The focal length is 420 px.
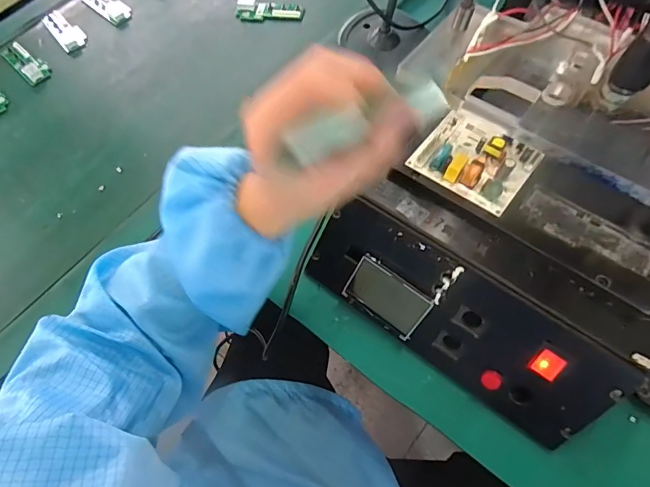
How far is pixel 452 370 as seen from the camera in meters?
0.383

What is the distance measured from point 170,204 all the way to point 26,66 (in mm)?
493

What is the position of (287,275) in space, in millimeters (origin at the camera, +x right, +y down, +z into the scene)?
(-39, 32, 415)

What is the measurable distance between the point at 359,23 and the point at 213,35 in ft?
0.693

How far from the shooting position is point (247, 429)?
0.507 metres

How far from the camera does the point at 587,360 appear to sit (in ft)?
1.107

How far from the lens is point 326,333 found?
0.411m

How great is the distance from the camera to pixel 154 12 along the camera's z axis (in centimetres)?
65.0

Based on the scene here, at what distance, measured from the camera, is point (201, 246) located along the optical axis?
27.0 cm

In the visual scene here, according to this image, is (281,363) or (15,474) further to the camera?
(281,363)

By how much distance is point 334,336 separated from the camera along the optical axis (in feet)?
1.348

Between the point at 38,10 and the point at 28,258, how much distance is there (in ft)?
1.543

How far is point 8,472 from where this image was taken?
0.181 m

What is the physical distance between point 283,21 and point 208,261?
1.620 ft

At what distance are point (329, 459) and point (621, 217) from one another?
0.395 metres

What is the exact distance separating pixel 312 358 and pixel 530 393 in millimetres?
386

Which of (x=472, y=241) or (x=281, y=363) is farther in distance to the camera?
(x=281, y=363)

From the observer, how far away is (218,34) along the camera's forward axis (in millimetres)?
616

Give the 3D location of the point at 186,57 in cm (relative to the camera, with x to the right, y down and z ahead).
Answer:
(-20.2, -26.7, 60.0)

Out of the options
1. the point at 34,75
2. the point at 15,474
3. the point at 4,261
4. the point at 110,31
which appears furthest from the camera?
the point at 110,31

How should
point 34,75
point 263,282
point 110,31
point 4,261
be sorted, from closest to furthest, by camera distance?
point 263,282, point 4,261, point 34,75, point 110,31

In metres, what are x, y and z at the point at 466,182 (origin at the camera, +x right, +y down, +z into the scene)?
(0.114, -0.049, 0.371)

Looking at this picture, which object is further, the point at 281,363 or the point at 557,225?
the point at 281,363
